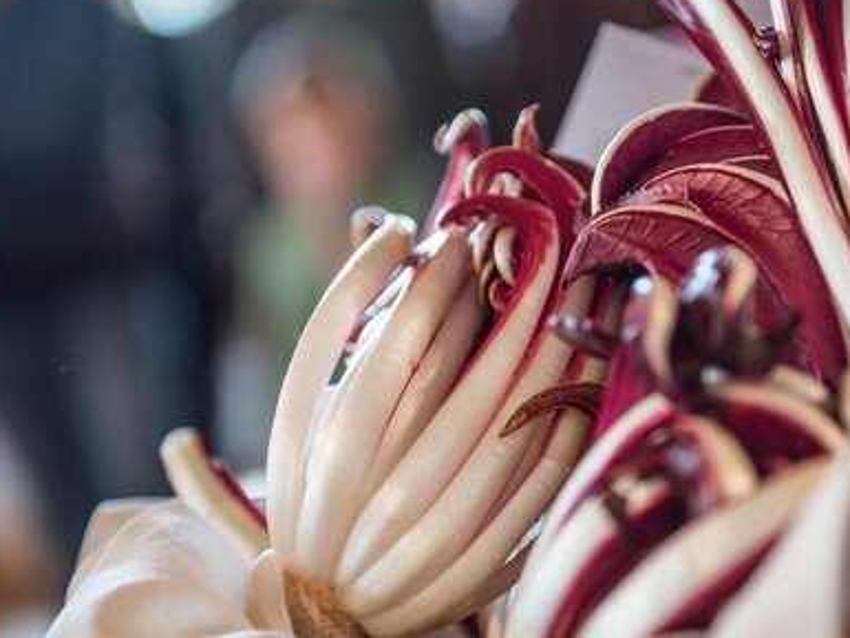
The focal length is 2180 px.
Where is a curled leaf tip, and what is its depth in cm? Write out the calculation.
Location: (555, 405)
Opposite edges: (502, 429), (603, 389)
Span in the image = √((603 − 502)² + (429 − 389)²) = 109 px
Real span ≈ 3.3 cm
Depth = focal length × real span ÷ span in the image = 2180 × 3.3 ÷ 109 = 66.0 cm
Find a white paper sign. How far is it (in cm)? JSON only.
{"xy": [647, 65], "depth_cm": 85.1}
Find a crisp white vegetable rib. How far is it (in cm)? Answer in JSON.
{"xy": [844, 168], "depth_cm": 63.4}
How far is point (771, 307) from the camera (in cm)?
62.6
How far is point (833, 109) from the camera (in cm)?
63.9
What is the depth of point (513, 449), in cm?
67.1
